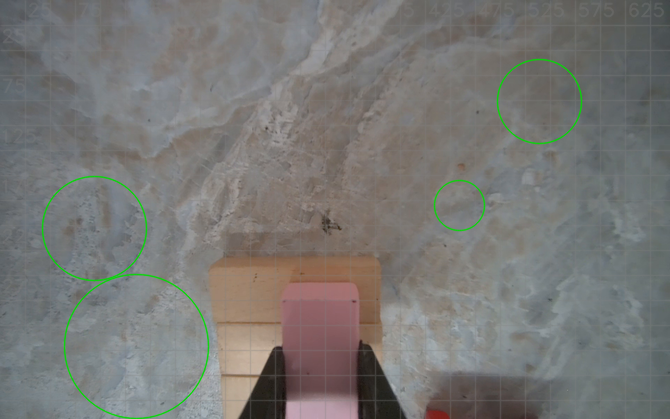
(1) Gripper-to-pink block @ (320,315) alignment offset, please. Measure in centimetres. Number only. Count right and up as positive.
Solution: 0.0, 1.9
